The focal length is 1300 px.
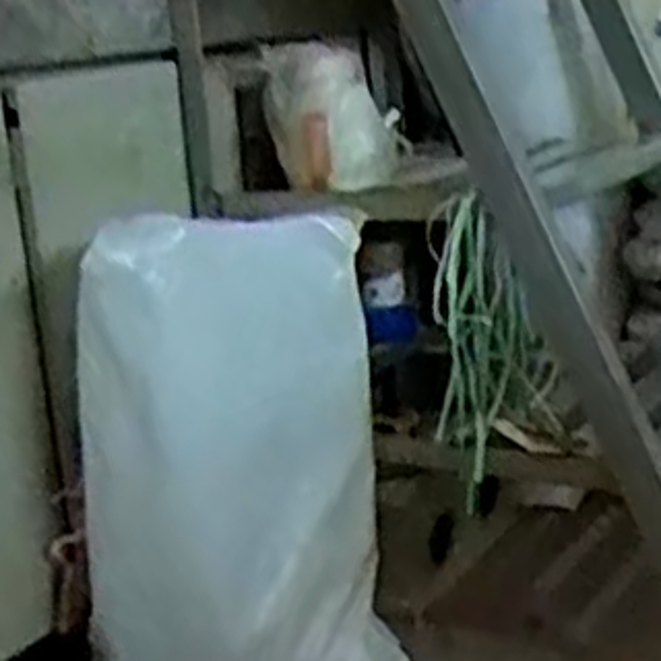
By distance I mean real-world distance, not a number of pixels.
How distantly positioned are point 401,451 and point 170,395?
0.367 m

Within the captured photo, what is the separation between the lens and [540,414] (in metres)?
1.477

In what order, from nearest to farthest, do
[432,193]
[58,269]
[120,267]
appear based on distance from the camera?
[120,267] < [58,269] < [432,193]

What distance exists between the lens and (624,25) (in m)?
1.780

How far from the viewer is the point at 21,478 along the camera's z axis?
59.15 inches

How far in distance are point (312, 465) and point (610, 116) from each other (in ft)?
2.345

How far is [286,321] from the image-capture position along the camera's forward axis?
53.37 inches

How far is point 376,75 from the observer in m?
1.935

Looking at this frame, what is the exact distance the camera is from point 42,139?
1.445 m

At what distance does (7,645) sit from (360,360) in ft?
1.785

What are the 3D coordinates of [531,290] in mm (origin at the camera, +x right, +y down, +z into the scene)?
(224, -45, 1441)

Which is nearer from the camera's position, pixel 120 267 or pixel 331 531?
pixel 120 267

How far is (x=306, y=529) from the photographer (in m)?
1.392

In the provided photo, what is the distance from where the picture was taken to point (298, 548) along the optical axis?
4.546 ft

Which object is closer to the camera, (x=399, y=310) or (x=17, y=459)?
(x=17, y=459)

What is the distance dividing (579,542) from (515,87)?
627mm

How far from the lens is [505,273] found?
4.715ft

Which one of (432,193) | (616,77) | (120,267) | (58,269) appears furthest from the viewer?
(616,77)

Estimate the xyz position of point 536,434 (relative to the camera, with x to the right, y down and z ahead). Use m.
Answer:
(0.236, 0.119, 1.477)

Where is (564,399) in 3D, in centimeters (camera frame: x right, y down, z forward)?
(27.0, 7.9, 147.9)

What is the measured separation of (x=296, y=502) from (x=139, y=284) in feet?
0.970

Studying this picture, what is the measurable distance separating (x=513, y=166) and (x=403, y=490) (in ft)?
1.457

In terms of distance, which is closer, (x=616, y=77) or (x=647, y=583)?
(x=647, y=583)
